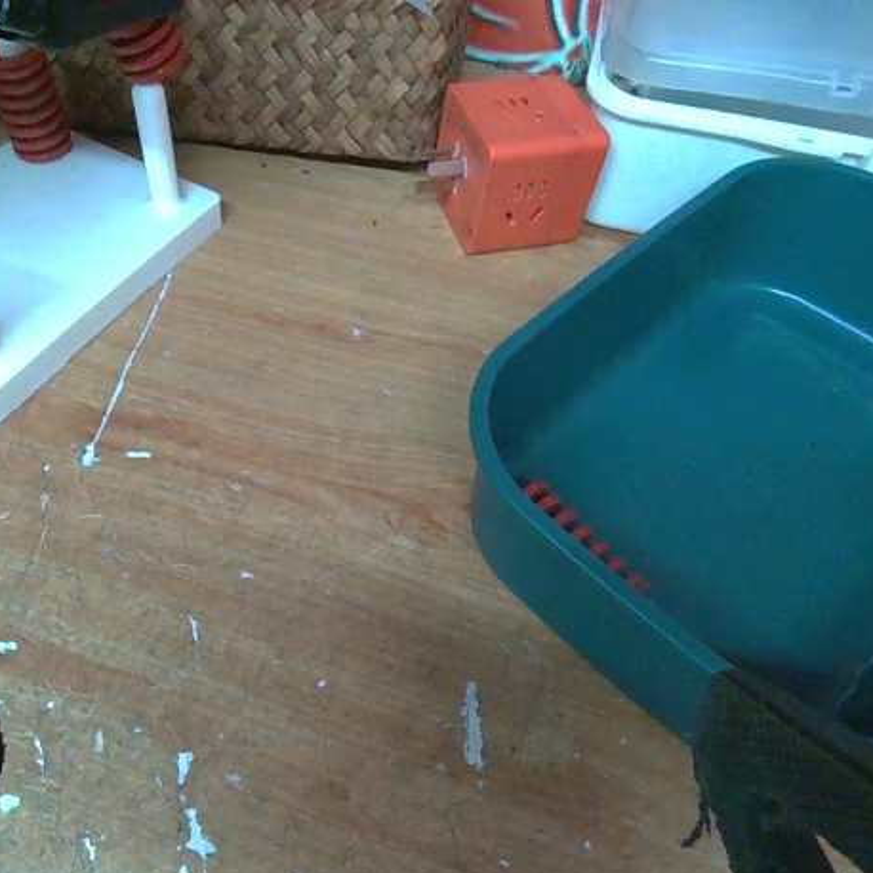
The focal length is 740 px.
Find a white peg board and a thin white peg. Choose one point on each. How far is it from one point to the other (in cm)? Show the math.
White peg board: pixel (60, 248), depth ≈ 33.5 cm
Thin white peg: pixel (159, 155), depth ≈ 33.0 cm
Difference across the image ≈ 6.2 cm
Depth difference = 33.5 − 33.0 = 0.5 cm
Straight-line distance = √(difference across the image² + depth difference²) = √(6.2² + 0.5²) = 6.2 cm
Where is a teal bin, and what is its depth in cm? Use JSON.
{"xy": [574, 599], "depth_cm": 21.7}
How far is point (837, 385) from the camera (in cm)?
32.1
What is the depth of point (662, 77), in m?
0.316
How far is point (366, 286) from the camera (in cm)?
35.1
